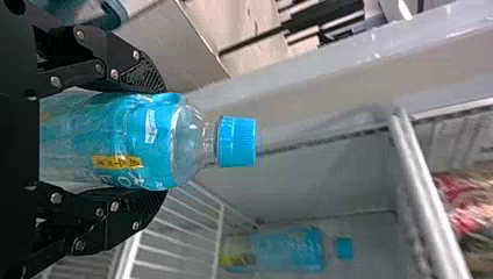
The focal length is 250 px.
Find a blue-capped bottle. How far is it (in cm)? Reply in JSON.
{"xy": [127, 141], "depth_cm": 13.6}
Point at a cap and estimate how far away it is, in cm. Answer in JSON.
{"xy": [236, 142], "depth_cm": 15.7}
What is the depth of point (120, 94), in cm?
14.9
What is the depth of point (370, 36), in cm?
21.0
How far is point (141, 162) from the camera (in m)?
0.138
